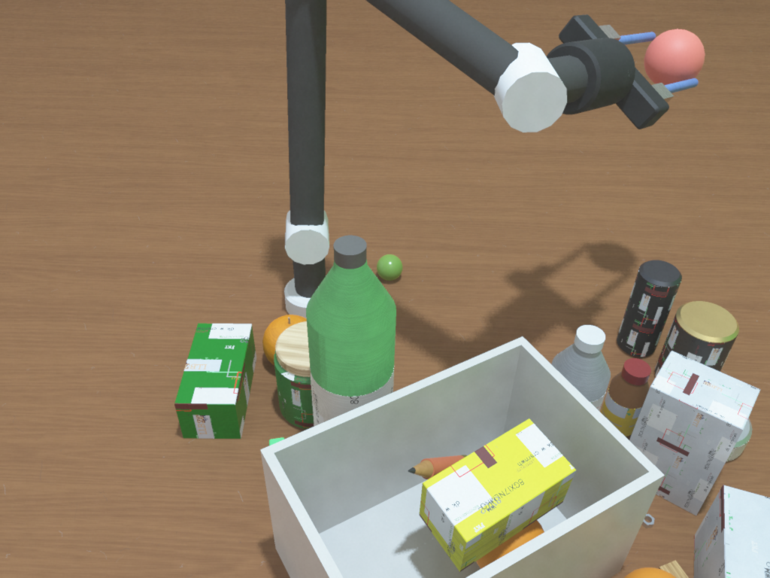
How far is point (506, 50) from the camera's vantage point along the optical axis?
0.633 metres

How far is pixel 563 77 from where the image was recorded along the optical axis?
64.7 centimetres

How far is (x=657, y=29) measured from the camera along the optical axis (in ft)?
6.257

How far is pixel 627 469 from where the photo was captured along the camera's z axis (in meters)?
0.659

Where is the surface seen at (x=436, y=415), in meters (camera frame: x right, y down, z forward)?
(0.054, 0.132, 0.745)

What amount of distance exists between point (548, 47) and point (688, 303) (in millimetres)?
1104

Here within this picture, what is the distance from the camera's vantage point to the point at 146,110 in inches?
59.13

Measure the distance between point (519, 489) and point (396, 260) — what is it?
0.492m

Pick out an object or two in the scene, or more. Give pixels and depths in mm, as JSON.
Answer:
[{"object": "ball", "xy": [674, 57], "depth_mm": 814}]

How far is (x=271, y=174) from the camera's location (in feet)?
4.325

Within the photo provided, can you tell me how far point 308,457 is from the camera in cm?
67.2

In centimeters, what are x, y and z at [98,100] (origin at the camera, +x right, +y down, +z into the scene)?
(-61.7, -40.5, 153.2)

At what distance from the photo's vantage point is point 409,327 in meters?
1.013

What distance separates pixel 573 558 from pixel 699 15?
1.837m

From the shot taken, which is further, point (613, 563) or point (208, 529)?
point (208, 529)

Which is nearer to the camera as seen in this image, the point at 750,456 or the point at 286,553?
the point at 286,553

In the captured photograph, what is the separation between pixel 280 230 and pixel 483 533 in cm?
69.2
